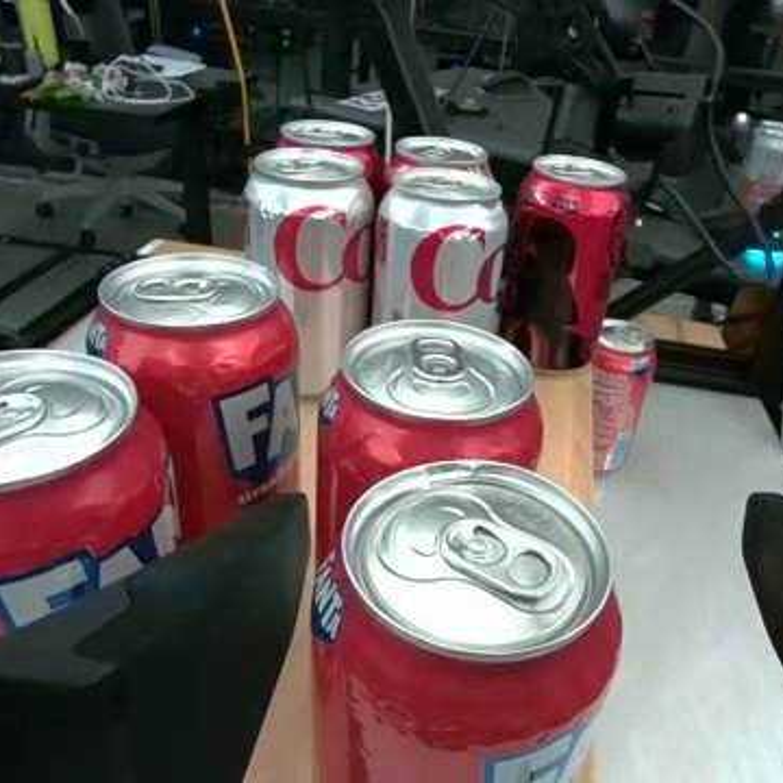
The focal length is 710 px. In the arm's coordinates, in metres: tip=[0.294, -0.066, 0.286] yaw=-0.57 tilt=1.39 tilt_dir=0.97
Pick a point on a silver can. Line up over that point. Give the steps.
Silver can: pixel (307, 196)
Where the gripper would land: (492, 638)
Gap right in the picture: about -0.078 m
Gap up in the picture: about 0.246 m
Picture right, in the arm's axes = (cos(yaw), sin(yaw)) = (cos(-0.57), sin(-0.57)) = (0.842, -0.540)
Picture up, in the arm's axes = (-sin(yaw), cos(yaw)) = (0.540, 0.842)
Move = gap right * picture right + gap up * picture up = -0.078 * (0.842, -0.540) + 0.246 * (0.540, 0.842) = (0.067, 0.249) m
Target = tip + move = (0.294, -0.066) + (0.067, 0.249) = (0.361, 0.183) m
Length of the move = sqrt(0.067^2 + 0.249^2) = 0.258 m
Lined up already (within 0.02 m)? 0.258 >= 0.02, so no
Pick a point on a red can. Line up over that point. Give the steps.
Red can: pixel (429, 401)
Where the gripper would land: (492, 638)
Gap right in the picture: about -0.014 m
Gap up in the picture: about 0.074 m
Picture right, in the arm's axes = (cos(yaw), sin(yaw)) = (cos(-0.57), sin(-0.57)) = (0.842, -0.540)
Picture up, in the arm's axes = (-sin(yaw), cos(yaw)) = (0.540, 0.842)
Move = gap right * picture right + gap up * picture up = -0.014 * (0.842, -0.540) + 0.074 * (0.540, 0.842) = (0.028, 0.070) m
Target = tip + move = (0.294, -0.066) + (0.028, 0.070) = (0.322, 0.004) m
Length of the move = sqrt(0.028^2 + 0.070^2) = 0.075 m
Lined up already (within 0.02 m)? 0.075 >= 0.02, so no
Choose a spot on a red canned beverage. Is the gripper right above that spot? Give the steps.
Red canned beverage: pixel (7, 501)
Where the gripper would land: (492, 638)
Gap right in the picture: about -0.098 m
Gap up in the picture: about 0.026 m
Picture right, in the arm's axes = (cos(yaw), sin(yaw)) = (cos(-0.57), sin(-0.57)) = (0.842, -0.540)
Picture up, in the arm's axes = (-sin(yaw), cos(yaw)) = (0.540, 0.842)
Move = gap right * picture right + gap up * picture up = -0.098 * (0.842, -0.540) + 0.026 * (0.540, 0.842) = (-0.068, 0.075) m
Target = tip + move = (0.294, -0.066) + (-0.068, 0.075) = (0.226, 0.009) m
Length of the move = sqrt((-0.068)^2 + 0.075^2) = 0.101 m
Lined up (within 0.02 m)? 0.101 >= 0.02, so no
